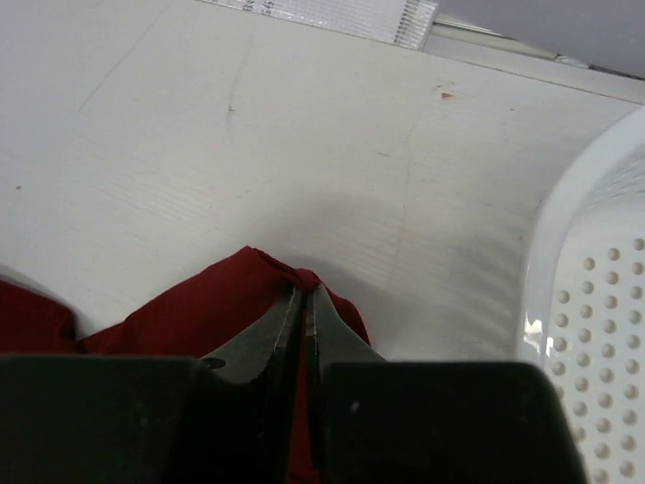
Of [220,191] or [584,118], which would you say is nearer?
[584,118]

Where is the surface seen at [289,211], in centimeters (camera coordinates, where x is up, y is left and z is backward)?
(2.2, 2.0, -23.9)

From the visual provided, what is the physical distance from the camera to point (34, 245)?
0.919 ft

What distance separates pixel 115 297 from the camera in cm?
26.1

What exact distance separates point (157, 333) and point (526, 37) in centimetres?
27.6

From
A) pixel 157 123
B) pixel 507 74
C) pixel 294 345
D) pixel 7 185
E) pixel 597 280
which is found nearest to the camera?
pixel 294 345

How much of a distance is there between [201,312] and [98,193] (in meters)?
0.133

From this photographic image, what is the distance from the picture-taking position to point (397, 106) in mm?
230

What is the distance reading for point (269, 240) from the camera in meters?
0.240

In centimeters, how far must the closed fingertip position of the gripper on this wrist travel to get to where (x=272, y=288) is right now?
5.0

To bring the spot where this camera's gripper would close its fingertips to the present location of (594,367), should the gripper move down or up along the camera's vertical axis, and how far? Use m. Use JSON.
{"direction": "down", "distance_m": 0.042}

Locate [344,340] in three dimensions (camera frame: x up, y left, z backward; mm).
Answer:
(-21, -5, -89)

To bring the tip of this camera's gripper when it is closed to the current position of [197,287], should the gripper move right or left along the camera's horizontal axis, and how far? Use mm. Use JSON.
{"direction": "left", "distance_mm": 62}

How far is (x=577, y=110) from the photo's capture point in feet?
0.681

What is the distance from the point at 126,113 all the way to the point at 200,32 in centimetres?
7.5

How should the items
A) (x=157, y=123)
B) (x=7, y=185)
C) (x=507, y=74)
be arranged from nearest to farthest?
(x=507, y=74) < (x=157, y=123) < (x=7, y=185)

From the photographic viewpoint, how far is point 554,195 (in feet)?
0.419

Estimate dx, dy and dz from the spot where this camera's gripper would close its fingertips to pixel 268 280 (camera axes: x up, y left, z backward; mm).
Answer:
(0, 20, -45)

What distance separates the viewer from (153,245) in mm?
258

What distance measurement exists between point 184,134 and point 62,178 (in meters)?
0.100

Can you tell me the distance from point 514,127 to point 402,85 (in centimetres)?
6.7

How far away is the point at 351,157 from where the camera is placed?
0.233 m

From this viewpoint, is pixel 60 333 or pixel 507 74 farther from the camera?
pixel 60 333

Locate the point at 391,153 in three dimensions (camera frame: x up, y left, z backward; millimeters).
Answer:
(54, -40, -228)

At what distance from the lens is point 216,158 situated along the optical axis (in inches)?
9.97

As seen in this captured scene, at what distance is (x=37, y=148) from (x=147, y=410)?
1.098 ft

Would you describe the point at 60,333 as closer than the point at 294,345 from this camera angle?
No
